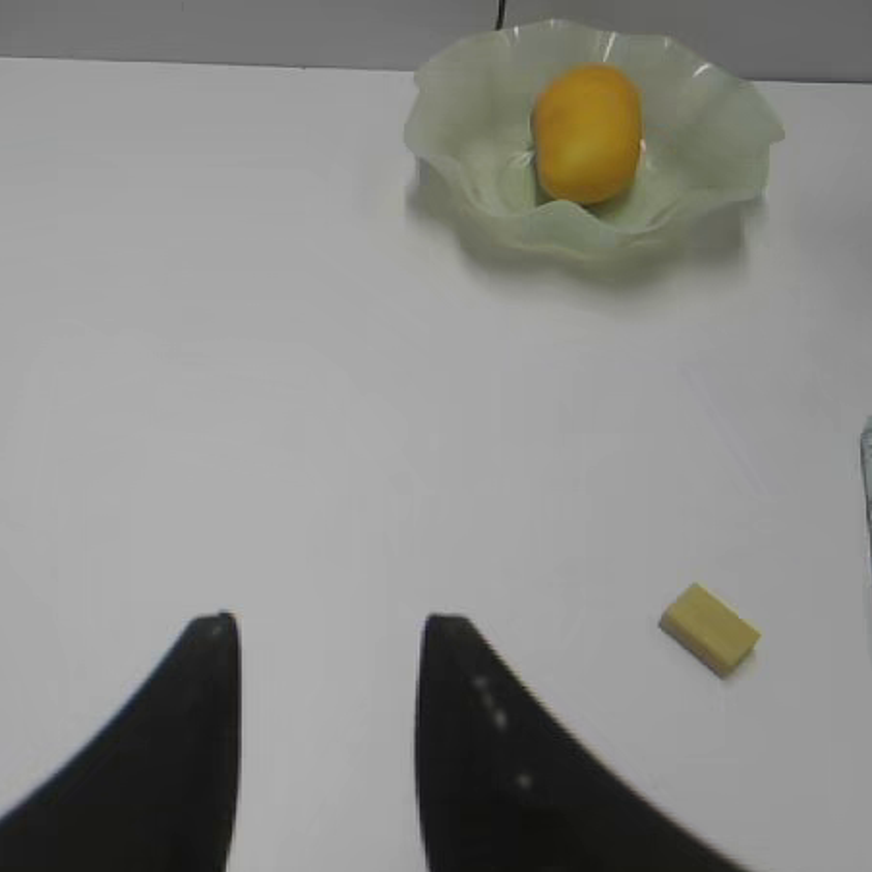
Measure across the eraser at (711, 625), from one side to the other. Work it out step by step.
Actual size ≈ 2.3 cm
Edge pixels: (691, 651), (727, 607)
Apparent size = √((727 - 691)² + (651 - 607)²) = 57 px
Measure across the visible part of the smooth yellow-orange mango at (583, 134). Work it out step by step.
Actual size ≈ 6.0 cm
Edge pixels: (534, 134), (640, 134)
Apparent size = 640 - 534 = 106 px
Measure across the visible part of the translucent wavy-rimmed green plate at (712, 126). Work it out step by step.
Actual size ≈ 19.6 cm
Edge pixels: (410, 113), (765, 170)
Apparent size = √((765 - 410)² + (170 - 113)²) = 360 px
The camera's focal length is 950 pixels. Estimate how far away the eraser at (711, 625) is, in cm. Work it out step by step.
Distance = focal length × actual size / apparent size = 950 × 2.3 / 57 = 38.3 cm
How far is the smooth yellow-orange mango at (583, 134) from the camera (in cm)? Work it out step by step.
Distance = focal length × actual size / apparent size = 950 × 6.0 / 106 = 53.8 cm
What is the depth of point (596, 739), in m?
0.361
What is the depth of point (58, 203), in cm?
58.4
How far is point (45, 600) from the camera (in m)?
0.401
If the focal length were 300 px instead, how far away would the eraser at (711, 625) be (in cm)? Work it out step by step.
Distance = focal length × actual size / apparent size = 300 × 2.3 / 57 = 12.1 cm
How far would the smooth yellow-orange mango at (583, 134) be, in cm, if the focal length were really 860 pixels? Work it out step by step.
Distance = focal length × actual size / apparent size = 860 × 6.0 / 106 = 48.7 cm
